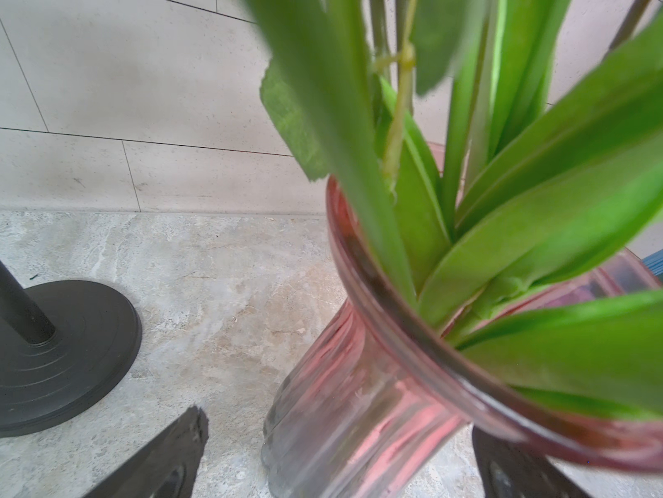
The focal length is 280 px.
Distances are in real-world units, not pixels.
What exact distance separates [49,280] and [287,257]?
0.717 ft

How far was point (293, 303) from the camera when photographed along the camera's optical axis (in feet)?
0.99

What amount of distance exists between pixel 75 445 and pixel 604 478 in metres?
0.45

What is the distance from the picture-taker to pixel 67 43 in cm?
24.8

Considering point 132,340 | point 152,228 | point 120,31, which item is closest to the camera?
point 132,340

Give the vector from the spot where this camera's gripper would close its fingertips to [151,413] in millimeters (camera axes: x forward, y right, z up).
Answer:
(115, -137, -62)

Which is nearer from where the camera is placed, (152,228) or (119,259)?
(119,259)

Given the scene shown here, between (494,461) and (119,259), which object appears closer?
(494,461)

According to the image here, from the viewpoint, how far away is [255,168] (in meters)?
0.36

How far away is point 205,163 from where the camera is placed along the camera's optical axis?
34.3 cm

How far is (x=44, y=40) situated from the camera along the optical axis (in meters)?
0.24

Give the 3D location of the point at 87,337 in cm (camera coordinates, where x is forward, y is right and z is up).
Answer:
(22.0, -19.0, -6.5)

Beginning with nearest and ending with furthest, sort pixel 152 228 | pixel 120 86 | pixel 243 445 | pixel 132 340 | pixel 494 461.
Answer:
pixel 494 461 < pixel 243 445 < pixel 132 340 < pixel 120 86 < pixel 152 228

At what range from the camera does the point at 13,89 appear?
25.7cm

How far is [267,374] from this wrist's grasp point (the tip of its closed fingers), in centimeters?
17.2

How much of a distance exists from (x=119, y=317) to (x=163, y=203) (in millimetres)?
164

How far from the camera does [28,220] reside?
295 millimetres

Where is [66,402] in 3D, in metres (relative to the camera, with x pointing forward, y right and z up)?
(0.192, -0.181, -0.098)

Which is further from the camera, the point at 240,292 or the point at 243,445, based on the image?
the point at 240,292

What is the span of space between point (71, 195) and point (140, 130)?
11.4cm

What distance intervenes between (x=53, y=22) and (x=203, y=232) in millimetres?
197

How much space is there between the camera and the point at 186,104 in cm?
29.9

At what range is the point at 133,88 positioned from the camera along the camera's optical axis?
279 millimetres

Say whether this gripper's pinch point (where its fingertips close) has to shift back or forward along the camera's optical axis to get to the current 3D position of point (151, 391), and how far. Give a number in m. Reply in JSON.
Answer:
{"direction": "forward", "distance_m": 0.124}

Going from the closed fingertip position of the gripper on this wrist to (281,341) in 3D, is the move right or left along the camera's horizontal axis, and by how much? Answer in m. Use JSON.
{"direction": "left", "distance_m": 0.051}

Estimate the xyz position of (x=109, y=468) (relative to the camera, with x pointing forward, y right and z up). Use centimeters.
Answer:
(18.3, -14.7, -13.6)

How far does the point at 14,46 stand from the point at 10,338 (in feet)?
0.72
